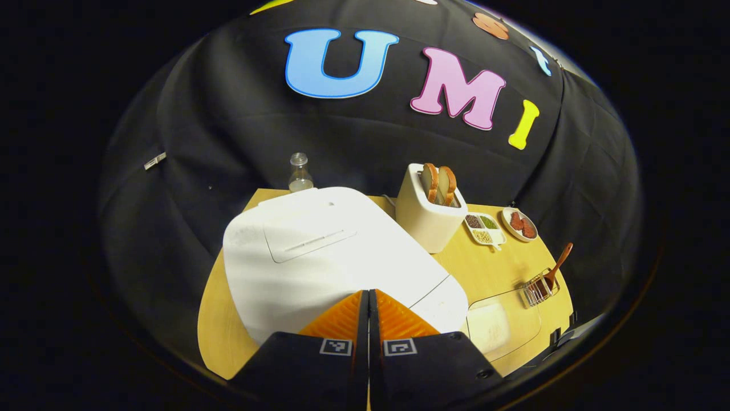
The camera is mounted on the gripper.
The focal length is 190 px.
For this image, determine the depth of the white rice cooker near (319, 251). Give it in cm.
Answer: Around 19.4 cm.
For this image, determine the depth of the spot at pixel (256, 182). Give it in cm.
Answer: Around 57.8 cm.
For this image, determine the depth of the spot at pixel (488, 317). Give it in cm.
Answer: Around 29.7 cm.
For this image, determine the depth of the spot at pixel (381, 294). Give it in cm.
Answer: Around 13.6 cm.
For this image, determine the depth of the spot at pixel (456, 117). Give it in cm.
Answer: Around 46.6 cm.
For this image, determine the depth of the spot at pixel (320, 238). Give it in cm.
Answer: Around 21.0 cm.
